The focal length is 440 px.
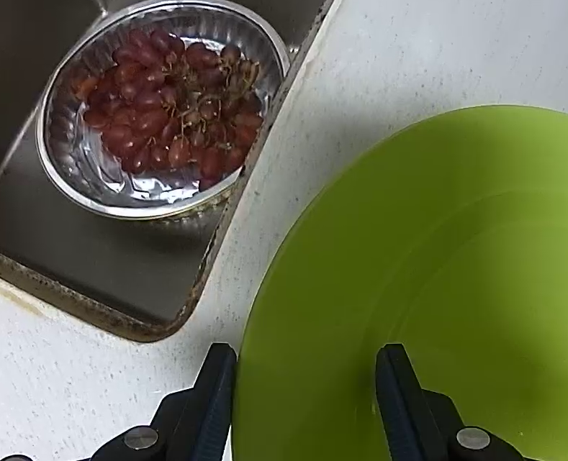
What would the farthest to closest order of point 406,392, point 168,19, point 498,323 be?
point 168,19 → point 498,323 → point 406,392

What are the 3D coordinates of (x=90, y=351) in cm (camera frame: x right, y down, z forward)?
(-7.4, 4.5, 15.2)

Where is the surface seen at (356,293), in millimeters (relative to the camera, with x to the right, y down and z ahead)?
(21, 18, 126)

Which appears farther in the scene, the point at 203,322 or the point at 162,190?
the point at 162,190

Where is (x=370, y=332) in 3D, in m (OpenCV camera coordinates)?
(0.025, 0.030, 0.124)

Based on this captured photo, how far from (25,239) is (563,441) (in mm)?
442

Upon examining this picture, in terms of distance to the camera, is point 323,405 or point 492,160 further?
point 492,160

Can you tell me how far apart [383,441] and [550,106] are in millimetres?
176

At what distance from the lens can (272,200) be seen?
17.1cm

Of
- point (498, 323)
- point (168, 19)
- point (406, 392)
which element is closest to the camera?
point (406, 392)

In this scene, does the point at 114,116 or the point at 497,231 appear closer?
the point at 497,231

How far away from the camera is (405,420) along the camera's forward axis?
0.09 m

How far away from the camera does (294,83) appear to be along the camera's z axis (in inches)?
7.44

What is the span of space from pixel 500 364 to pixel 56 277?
368mm

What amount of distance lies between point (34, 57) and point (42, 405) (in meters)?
0.40

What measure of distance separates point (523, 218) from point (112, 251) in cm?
33.4

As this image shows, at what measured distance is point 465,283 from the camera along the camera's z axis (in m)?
0.14

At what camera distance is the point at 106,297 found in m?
0.36

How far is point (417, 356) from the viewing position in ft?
0.42

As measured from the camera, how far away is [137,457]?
0.236 feet

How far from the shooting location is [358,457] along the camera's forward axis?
0.11 meters

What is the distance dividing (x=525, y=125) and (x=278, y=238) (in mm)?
102

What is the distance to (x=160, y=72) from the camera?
13.58 inches
